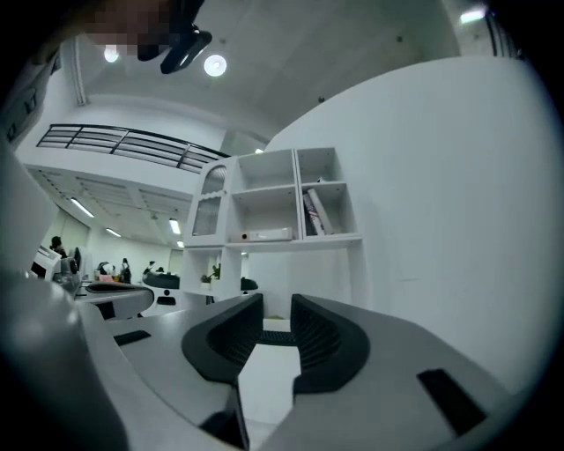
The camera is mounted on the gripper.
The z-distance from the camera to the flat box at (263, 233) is 64.4cm.
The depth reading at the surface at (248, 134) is 318.2cm.
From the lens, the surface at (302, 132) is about 158.6cm away.
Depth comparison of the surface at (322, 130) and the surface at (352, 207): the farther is the surface at (322, 130).
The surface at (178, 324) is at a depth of 5.2cm.
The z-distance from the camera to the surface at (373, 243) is 71.5cm.
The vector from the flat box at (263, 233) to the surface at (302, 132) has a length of 168.2cm.
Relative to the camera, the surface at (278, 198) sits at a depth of 82.7cm.
